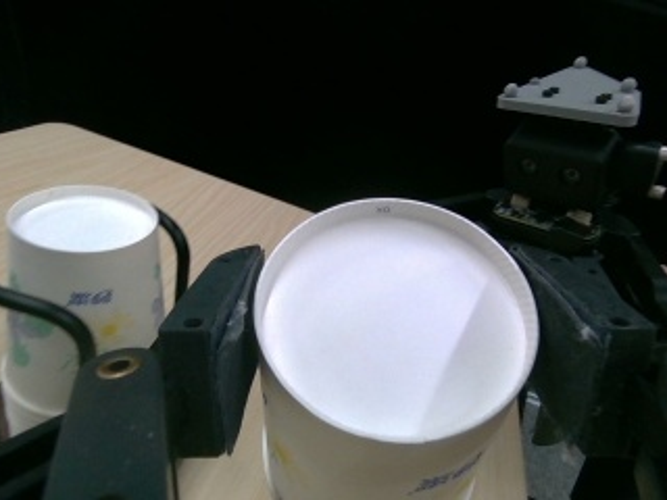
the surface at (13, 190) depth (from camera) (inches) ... 17.0
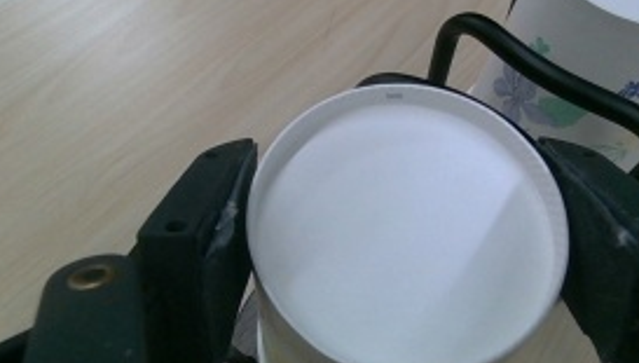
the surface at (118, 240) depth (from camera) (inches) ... 9.7
